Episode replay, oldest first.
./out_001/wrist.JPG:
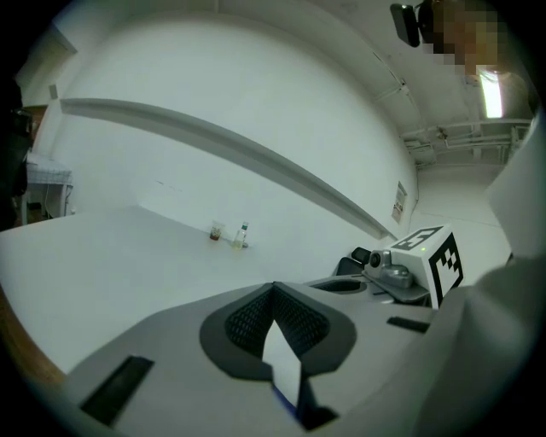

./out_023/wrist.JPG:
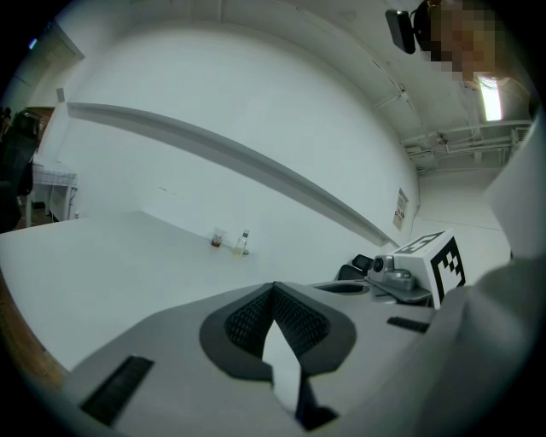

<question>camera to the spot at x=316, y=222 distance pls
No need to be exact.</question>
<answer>About 120 cm.</answer>
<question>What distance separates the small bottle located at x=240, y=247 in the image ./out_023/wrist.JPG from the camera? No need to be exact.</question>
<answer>About 87 cm.</answer>
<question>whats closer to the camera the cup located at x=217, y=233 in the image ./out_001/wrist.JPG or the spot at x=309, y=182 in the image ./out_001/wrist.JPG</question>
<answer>The cup located at x=217, y=233 in the image ./out_001/wrist.JPG.</answer>
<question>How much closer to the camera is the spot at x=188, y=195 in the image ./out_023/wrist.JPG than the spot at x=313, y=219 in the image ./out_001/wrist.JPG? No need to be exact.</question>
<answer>32 cm.</answer>
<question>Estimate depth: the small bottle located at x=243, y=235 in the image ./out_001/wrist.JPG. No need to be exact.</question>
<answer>About 86 cm.</answer>
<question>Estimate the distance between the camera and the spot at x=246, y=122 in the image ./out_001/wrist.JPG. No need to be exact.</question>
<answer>About 76 cm.</answer>
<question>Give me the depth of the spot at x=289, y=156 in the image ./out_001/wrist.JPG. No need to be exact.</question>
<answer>About 89 cm.</answer>
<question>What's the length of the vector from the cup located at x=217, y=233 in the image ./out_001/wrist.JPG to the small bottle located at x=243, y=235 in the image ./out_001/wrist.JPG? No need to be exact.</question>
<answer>About 18 cm.</answer>
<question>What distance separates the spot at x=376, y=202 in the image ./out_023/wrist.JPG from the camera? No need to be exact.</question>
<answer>About 126 cm.</answer>
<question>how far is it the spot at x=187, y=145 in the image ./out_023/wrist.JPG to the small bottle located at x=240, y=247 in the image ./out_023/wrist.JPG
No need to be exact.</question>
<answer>About 90 cm.</answer>
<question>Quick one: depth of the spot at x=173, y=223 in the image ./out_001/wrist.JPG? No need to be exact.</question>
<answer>About 78 cm.</answer>
